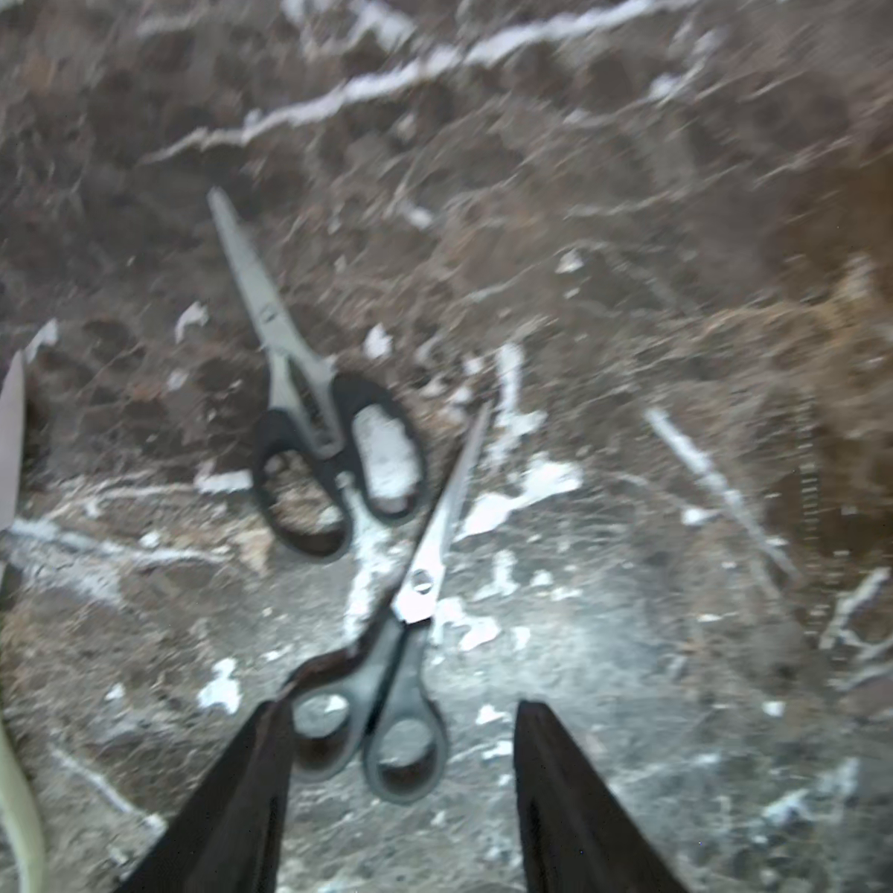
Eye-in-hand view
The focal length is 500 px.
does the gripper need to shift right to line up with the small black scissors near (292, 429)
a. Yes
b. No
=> b.
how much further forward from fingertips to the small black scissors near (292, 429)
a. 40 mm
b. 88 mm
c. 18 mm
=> b.
